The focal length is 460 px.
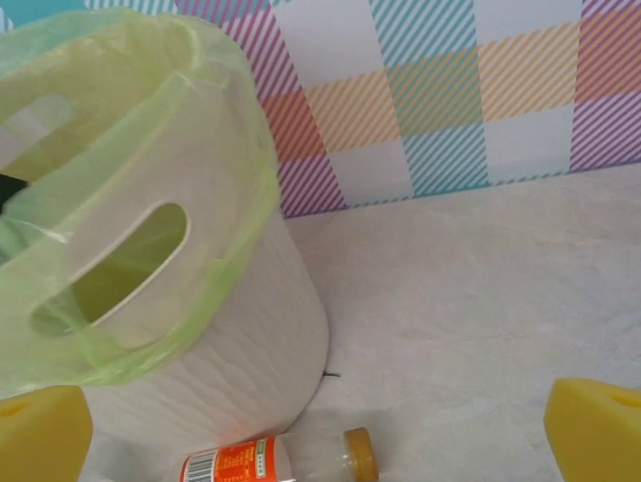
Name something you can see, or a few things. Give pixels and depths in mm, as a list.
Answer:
- bin (196,336): 251 mm
- orange-labelled bottle (279,472): 340 mm

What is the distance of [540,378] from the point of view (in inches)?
14.93

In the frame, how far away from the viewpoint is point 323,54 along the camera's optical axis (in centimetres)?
44.8

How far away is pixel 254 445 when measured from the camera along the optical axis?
0.35 m

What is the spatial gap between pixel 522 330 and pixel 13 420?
41.0 cm

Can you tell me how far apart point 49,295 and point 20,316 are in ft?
0.05

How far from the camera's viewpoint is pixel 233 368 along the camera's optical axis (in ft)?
1.04

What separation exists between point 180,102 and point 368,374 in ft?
1.03

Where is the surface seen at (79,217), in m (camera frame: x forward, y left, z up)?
(0.176, 0.094, 0.009)

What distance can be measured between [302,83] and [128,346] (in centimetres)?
33.9

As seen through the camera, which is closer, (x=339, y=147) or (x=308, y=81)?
(x=308, y=81)

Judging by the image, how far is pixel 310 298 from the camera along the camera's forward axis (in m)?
0.41

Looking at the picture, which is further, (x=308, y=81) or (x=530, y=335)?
(x=308, y=81)

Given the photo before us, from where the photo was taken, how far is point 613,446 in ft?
0.25

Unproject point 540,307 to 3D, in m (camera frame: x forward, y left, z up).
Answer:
(0.418, -0.198, -0.060)

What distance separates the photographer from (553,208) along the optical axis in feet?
1.59

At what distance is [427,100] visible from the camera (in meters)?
0.48

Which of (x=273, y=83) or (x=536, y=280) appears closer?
(x=536, y=280)
